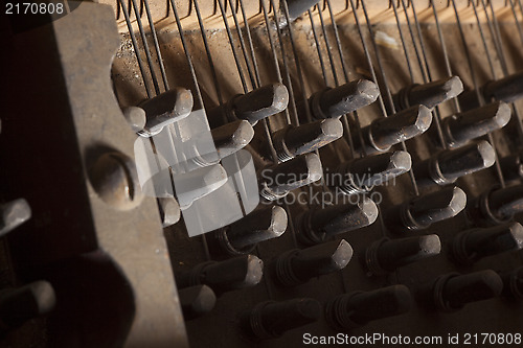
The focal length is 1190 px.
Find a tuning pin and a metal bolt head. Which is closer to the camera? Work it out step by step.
Tuning pin: at (224, 274), depth ≈ 34.1 cm
Metal bolt head: at (116, 180), depth ≈ 29.6 cm
Compare the depths: 29.6 < 34.1
Answer: metal bolt head
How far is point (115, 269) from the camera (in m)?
0.29
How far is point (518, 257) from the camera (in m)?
0.44
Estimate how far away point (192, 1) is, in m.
0.38
